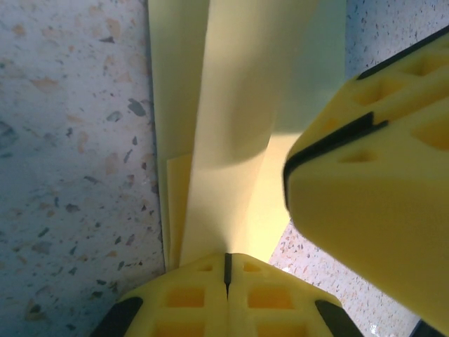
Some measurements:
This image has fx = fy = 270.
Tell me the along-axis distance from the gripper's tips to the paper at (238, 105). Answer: Around 1.6 cm.
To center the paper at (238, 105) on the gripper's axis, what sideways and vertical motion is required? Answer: 0.3 cm right and 5.2 cm up.
